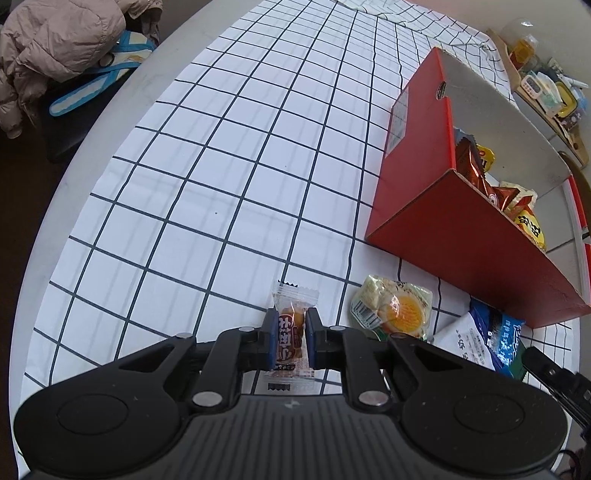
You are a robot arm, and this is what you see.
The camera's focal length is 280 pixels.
the red box located at (464,241) compared to the checked cloth located at (218,184), nearer:
red box
the point at (157,156) compared to the point at (149,264), nearer:
point at (149,264)
the blue-and-white bag located at (482,340) observed depth (m):
0.188
the point at (505,358) depth estimate (m):
0.184
the yellow packet located at (391,310) depth (from camera) (m):
0.183
